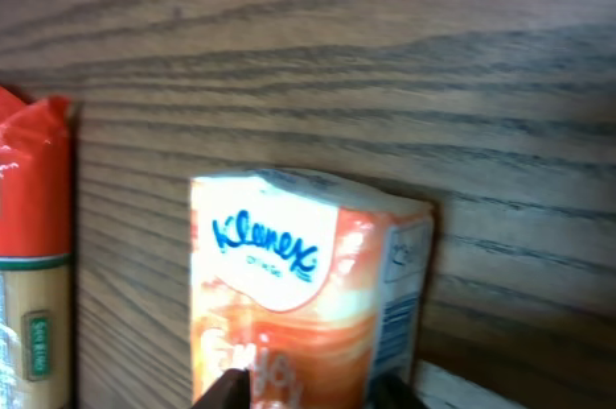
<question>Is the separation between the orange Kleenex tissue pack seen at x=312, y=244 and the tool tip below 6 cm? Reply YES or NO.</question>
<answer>YES</answer>
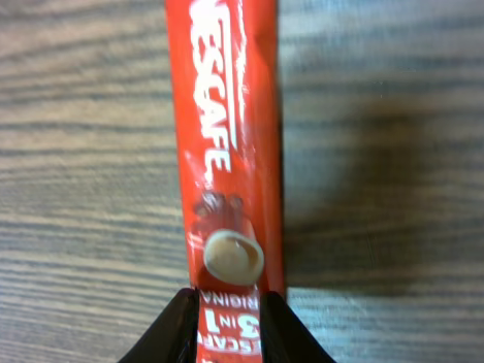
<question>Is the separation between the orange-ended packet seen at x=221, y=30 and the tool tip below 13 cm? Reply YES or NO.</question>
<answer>YES</answer>
